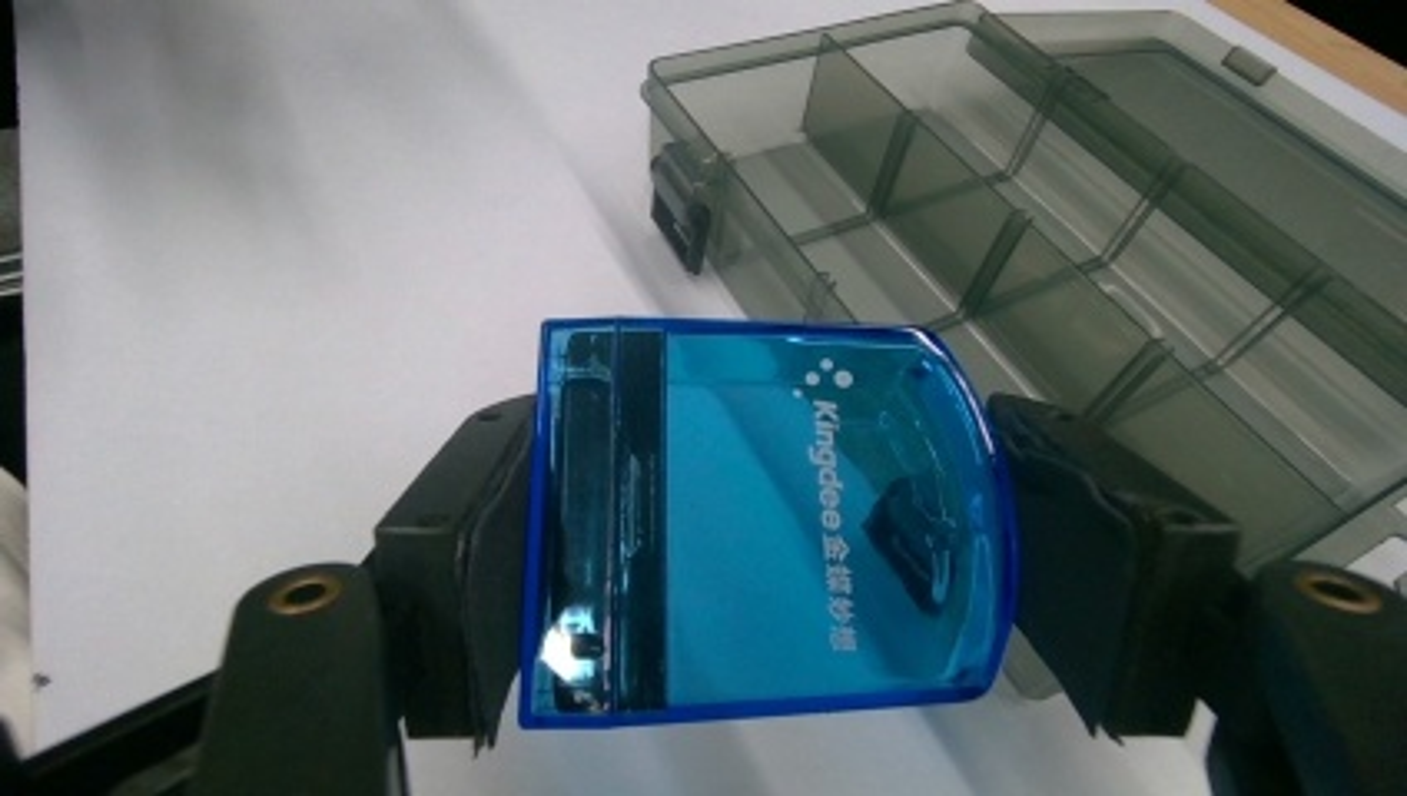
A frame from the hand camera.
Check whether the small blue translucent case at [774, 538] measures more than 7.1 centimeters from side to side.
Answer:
no
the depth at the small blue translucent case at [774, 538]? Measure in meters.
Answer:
0.076
